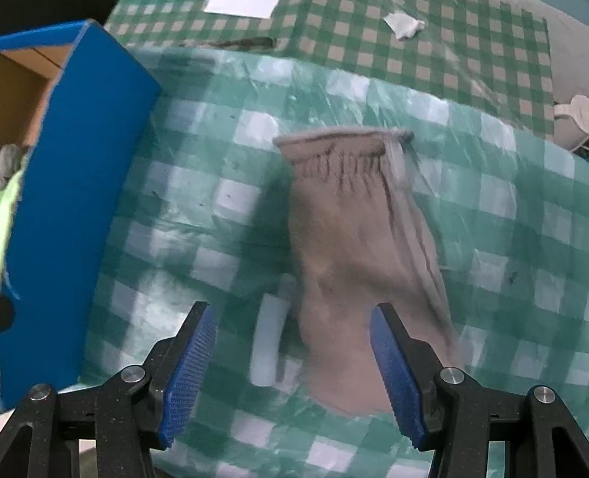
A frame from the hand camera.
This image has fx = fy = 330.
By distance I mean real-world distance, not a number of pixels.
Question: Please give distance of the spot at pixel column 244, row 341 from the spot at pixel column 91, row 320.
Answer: 15.4 cm

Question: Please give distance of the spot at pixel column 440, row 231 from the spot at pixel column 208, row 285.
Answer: 18.2 cm

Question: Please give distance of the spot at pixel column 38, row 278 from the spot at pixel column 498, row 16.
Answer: 92.9 cm

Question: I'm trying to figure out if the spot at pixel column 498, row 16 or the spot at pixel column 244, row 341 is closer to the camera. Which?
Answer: The spot at pixel column 244, row 341

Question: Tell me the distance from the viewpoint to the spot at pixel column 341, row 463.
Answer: 22.7 cm

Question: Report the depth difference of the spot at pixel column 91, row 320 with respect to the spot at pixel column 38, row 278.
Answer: 7.5 cm

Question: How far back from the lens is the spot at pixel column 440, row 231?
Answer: 23.2 cm

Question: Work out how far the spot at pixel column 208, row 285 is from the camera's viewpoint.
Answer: 25.2 cm

